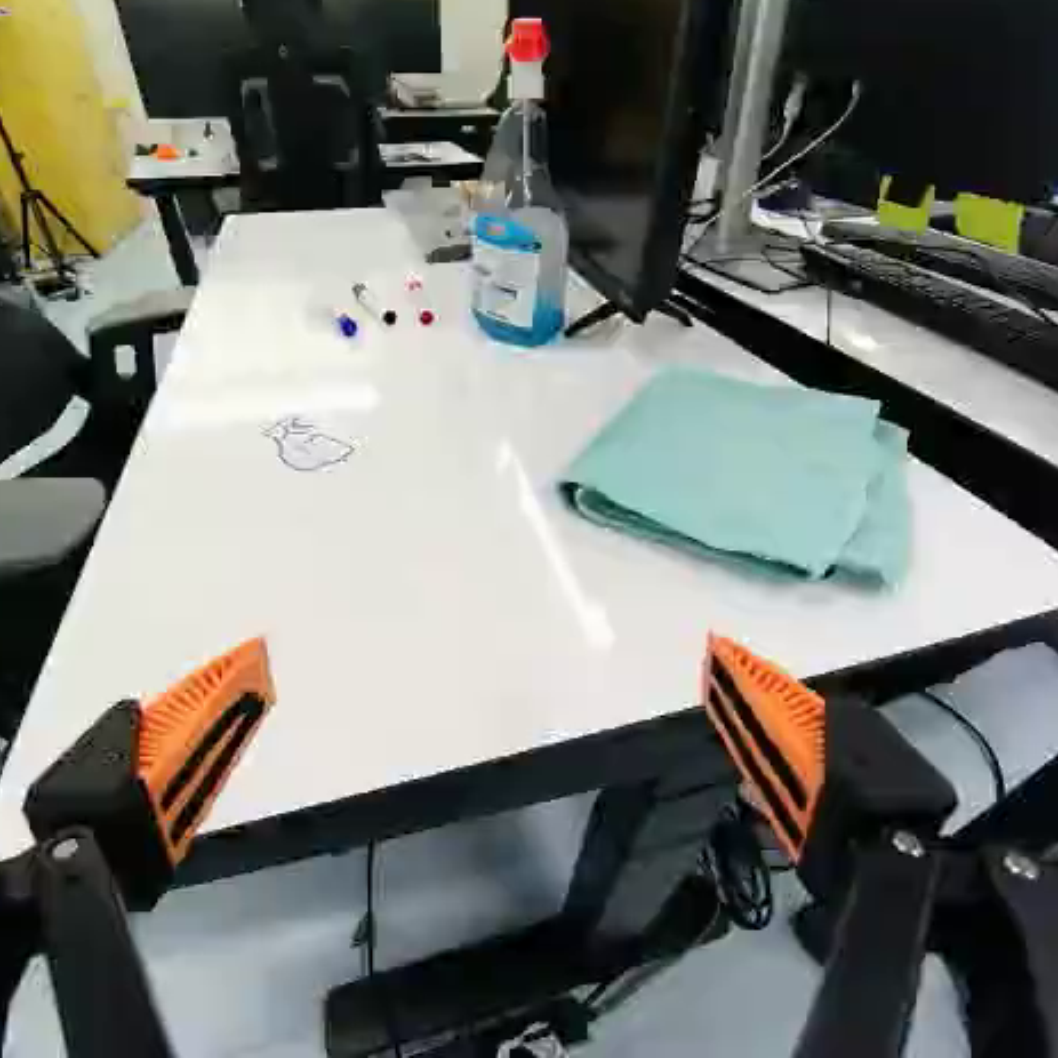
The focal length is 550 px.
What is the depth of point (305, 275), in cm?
77.6
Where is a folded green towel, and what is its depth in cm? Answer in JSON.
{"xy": [736, 471], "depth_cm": 37.5}
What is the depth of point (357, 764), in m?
0.234
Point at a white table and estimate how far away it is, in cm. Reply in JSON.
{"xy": [394, 533], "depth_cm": 35.5}
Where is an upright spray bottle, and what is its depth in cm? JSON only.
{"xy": [519, 284], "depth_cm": 55.4}
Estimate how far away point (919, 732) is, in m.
1.093
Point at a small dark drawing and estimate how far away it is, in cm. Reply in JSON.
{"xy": [314, 449], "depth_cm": 43.3}
